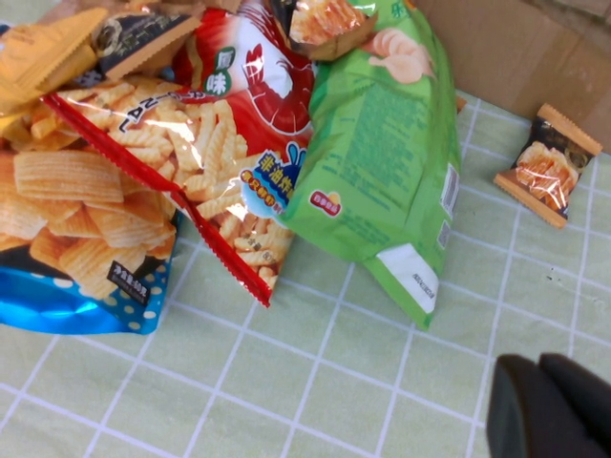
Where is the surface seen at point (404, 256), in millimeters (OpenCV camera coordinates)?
(58, 8, 332)

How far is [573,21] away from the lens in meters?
0.393

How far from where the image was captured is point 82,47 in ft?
1.174

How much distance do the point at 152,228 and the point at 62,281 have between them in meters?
0.077

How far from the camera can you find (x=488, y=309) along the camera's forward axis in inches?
15.22

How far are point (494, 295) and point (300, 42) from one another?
208 millimetres

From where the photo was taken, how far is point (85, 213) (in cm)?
31.6

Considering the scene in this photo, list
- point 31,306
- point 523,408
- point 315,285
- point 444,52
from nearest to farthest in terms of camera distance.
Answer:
point 523,408, point 31,306, point 315,285, point 444,52

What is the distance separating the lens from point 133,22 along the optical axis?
36.6cm

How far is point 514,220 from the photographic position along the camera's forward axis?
1.397ft

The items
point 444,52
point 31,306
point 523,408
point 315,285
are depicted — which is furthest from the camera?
point 444,52

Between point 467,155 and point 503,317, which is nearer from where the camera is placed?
point 503,317

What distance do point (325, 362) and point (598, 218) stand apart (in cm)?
24.3

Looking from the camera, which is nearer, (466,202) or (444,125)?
(444,125)

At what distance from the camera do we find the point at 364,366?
35.4 centimetres

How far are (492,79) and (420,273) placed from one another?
8.08 inches

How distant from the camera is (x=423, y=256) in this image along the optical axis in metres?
0.339

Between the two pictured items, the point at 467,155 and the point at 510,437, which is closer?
the point at 510,437

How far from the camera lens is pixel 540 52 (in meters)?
0.424

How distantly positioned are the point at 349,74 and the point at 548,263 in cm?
19.9

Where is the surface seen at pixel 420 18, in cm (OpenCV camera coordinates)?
(8.1, -15.5, 40.6)

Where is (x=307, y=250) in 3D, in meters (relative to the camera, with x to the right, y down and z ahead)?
(0.003, 0.006, 0.388)

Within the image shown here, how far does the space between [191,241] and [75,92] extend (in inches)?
4.43
